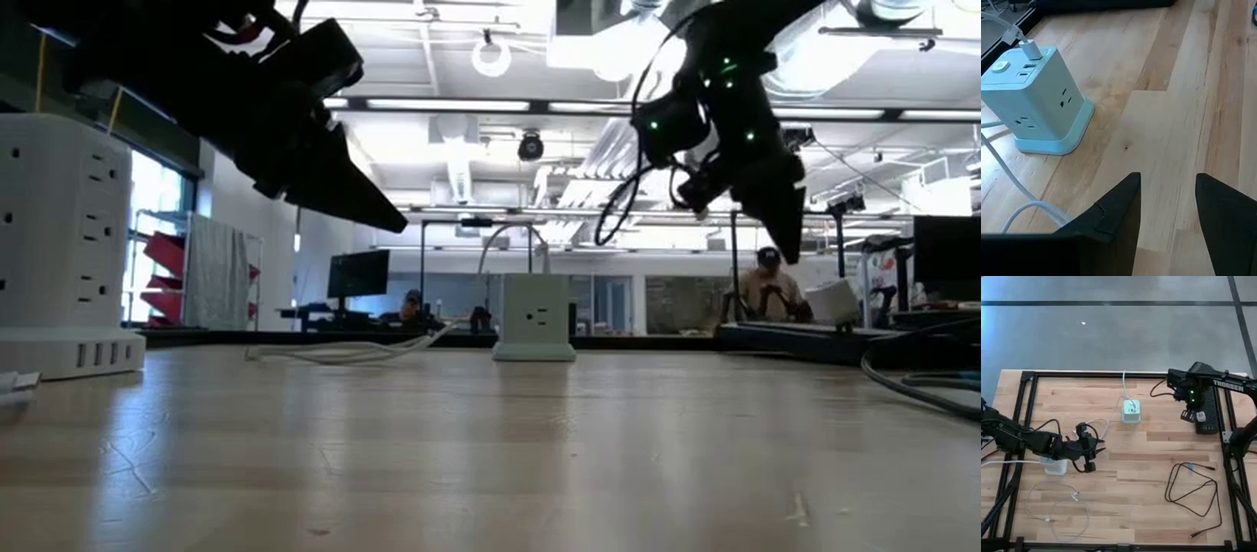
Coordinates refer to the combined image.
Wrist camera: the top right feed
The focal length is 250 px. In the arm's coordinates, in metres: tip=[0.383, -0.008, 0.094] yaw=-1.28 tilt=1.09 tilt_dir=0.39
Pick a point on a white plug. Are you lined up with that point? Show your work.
White plug: pixel (1028, 50)
Where the gripper would land if lowered straight down: (1187, 255)
Error right in the image ≈ -0.120 m
Error up in the image ≈ 0.155 m
Image right, in the arm's axes = (cos(yaw), sin(yaw)) = (cos(-1.28), sin(-1.28)) = (0.287, -0.958)
Image up, in the arm's axes = (-sin(yaw), cos(yaw)) = (0.958, 0.287)
Move = error right × image right + error up × image up = -0.120 × (0.287, -0.958) + 0.155 × (0.958, 0.287) = (0.114, 0.159) m
New position = tip + move = (0.383, -0.008) + (0.114, 0.159) = (0.497, 0.151) m
Length of the move = √(0.114² + 0.159²) = 0.196 m
Lined up (within 0.02 m)? 0.196 ≥ 0.02, so no
